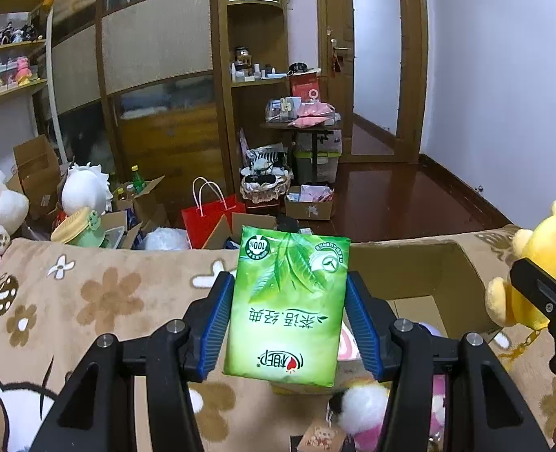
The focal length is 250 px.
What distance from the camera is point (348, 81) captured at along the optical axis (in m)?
1.575

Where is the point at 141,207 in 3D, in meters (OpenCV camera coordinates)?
(-0.610, -0.077, 1.004)

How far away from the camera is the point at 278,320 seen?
103 mm

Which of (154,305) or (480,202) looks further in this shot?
(480,202)

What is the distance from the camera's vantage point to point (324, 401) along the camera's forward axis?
23.5 centimetres

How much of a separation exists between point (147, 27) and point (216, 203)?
1000mm

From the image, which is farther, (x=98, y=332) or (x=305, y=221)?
(x=305, y=221)

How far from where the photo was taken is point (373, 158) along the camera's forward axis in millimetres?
1961

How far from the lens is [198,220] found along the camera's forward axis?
0.860m

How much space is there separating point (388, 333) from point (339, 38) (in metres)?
1.946

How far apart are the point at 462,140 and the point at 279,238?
1.918 metres

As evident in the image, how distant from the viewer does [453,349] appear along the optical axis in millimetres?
60

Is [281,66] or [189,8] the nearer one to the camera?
[189,8]

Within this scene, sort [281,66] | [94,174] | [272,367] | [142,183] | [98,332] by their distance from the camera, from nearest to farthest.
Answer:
[272,367] → [98,332] → [94,174] → [142,183] → [281,66]

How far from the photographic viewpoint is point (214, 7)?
2.687 ft

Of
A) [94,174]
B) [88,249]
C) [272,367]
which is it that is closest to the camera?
[272,367]

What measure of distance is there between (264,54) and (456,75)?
1367 millimetres

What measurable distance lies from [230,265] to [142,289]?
0.555ft

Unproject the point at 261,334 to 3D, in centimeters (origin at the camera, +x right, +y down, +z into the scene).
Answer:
(-0.8, 4.7, 10.2)

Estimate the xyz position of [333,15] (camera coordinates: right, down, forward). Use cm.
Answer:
(37.7, -148.6, 129.0)

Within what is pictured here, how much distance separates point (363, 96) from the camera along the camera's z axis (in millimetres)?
1692

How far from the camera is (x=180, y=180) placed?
139.5 cm

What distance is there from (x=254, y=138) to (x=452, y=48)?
1.624 metres
